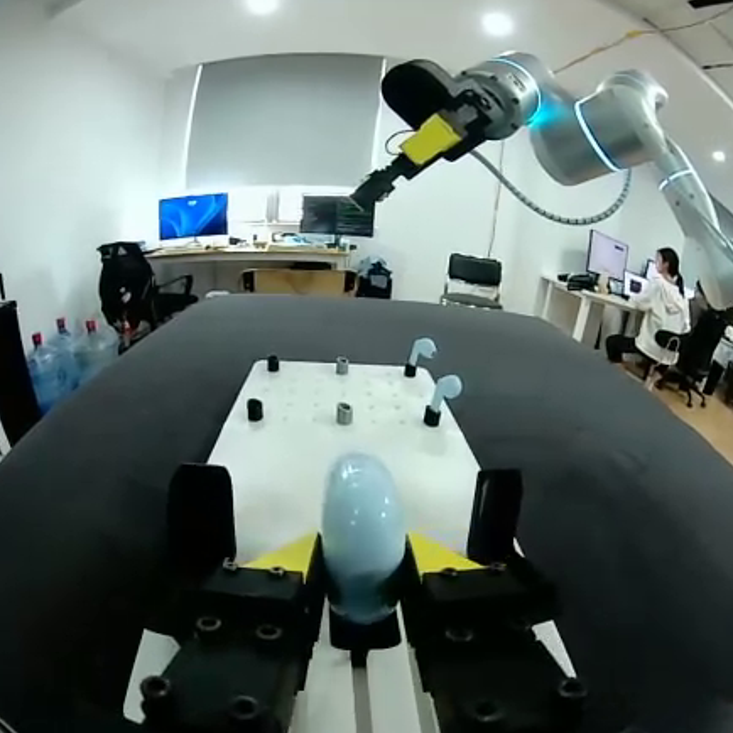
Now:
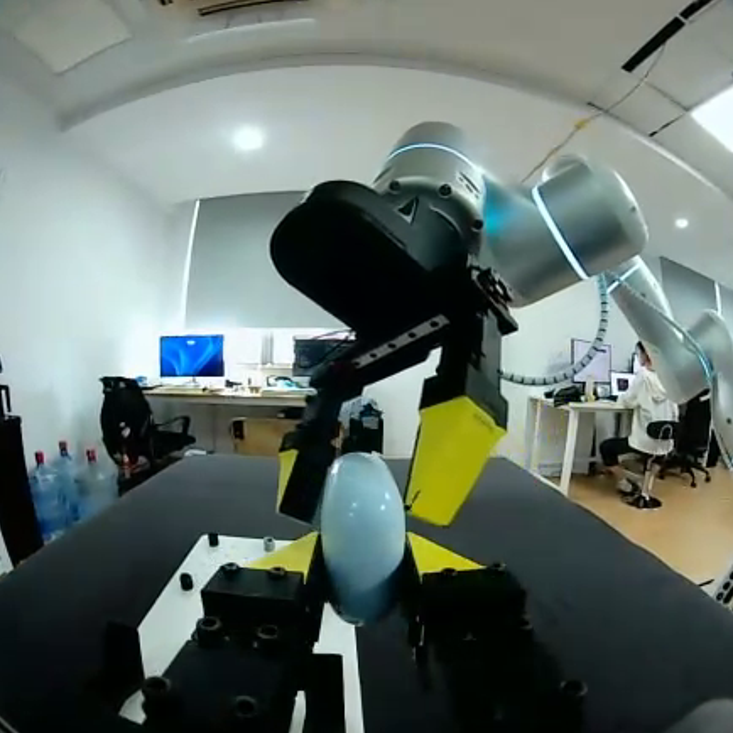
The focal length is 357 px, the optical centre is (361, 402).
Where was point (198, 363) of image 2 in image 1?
[200, 223]
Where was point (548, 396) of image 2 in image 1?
[561, 278]
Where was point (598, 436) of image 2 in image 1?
[604, 330]
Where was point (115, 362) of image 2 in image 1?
[113, 230]
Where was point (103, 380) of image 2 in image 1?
[101, 249]
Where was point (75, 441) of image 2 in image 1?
[73, 317]
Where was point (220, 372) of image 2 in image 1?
[224, 230]
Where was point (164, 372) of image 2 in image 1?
[164, 235]
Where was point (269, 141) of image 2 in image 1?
[285, 7]
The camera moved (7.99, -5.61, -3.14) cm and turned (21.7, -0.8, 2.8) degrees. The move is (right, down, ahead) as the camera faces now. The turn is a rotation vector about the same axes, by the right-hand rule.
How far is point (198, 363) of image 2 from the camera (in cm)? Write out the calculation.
Same point in image 1: (200, 223)
Lens distortion: too large to triangulate
Depth ≈ 263.4 cm
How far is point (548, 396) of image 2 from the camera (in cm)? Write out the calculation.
Same point in image 1: (561, 278)
Lens distortion: too large to triangulate
Depth ≈ 236.4 cm
